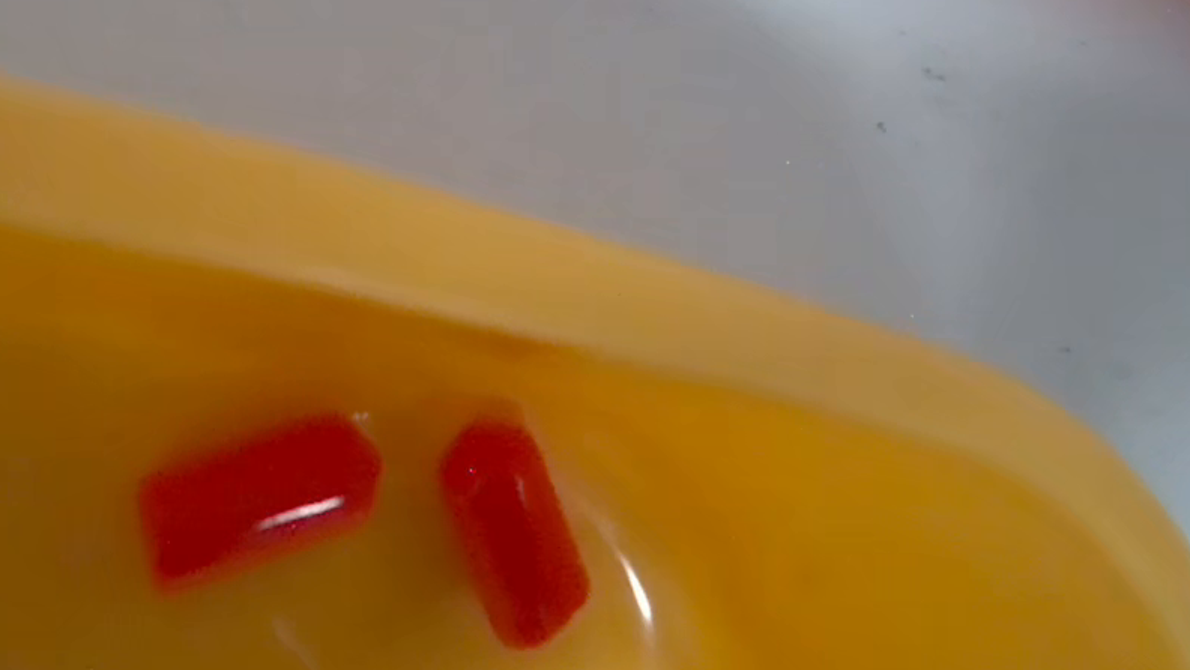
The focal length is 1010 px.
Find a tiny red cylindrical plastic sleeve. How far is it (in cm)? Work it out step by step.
Pixel: (493, 475)
Endpoints: (474, 424), (551, 636)
Size in the image = √((551 − 474)² + (636 − 424)²) = 226 px
Real size ≈ 2.5 cm
Depth = focal length × real size / size in the image = 1010 × 2.5 / 226 = 11.2 cm
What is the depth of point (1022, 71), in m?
0.154
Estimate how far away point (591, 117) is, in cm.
12.4
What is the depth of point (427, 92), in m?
0.116
